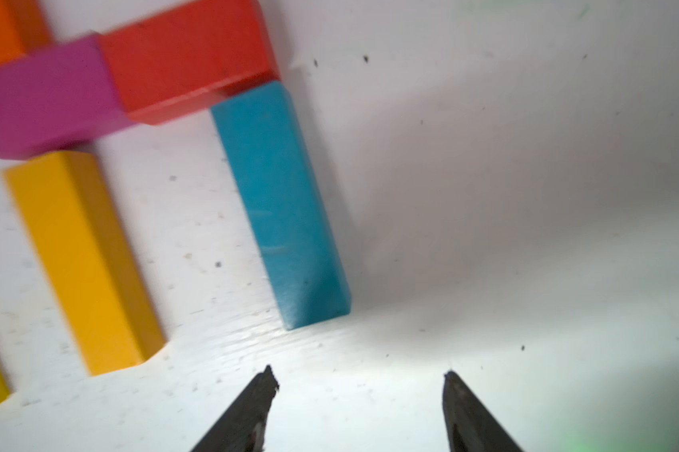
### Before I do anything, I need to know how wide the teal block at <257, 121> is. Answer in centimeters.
2.9 cm

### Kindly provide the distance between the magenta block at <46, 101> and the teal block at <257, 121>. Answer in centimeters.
8.0 cm

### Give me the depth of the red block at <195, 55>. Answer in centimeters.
9.6 cm

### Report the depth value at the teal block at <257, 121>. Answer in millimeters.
98 mm

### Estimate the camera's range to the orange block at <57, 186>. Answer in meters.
0.105 m

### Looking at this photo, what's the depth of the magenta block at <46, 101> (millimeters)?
100 mm

